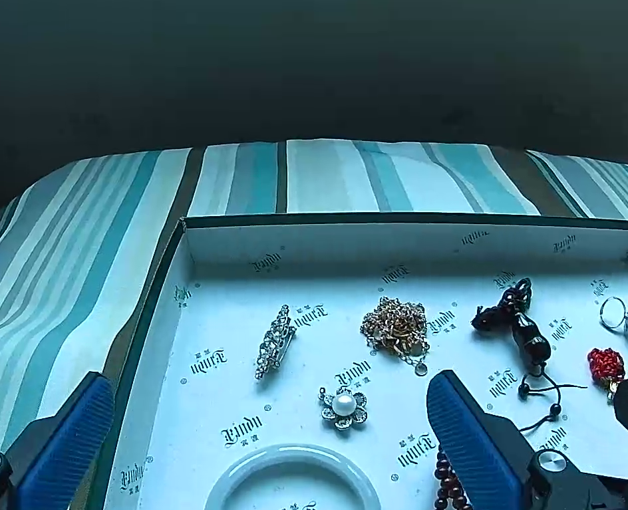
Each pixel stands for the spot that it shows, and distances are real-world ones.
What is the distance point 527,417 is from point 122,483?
187 millimetres

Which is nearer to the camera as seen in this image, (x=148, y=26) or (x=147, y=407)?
(x=147, y=407)

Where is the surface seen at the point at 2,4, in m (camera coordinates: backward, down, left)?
(-0.409, -0.406, 0.471)

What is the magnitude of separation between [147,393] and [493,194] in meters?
0.308

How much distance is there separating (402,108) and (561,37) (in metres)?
0.324

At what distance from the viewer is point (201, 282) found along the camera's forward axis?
0.237m

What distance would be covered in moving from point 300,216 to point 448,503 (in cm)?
16.6

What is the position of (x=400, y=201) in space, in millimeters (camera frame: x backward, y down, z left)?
(-304, -40, -66)

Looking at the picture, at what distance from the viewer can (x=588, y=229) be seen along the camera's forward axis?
236 millimetres

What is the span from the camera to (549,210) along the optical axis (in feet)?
1.069

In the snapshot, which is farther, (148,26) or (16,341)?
(148,26)

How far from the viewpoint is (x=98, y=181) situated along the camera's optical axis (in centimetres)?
36.4

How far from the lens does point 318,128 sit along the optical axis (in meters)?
0.632

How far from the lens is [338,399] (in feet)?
0.571

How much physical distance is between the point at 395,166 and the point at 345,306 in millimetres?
167

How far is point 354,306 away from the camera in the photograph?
225mm

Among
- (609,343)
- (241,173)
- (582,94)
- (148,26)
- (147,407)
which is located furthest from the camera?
(582,94)

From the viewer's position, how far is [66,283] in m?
0.259

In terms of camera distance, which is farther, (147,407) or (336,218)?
(336,218)

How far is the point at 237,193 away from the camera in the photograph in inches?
13.36

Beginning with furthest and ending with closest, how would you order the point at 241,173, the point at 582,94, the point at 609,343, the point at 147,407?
the point at 582,94, the point at 241,173, the point at 609,343, the point at 147,407

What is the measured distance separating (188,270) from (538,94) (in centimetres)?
66.2

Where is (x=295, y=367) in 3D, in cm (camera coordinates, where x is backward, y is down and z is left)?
(-19.6, 5.5, 0.9)
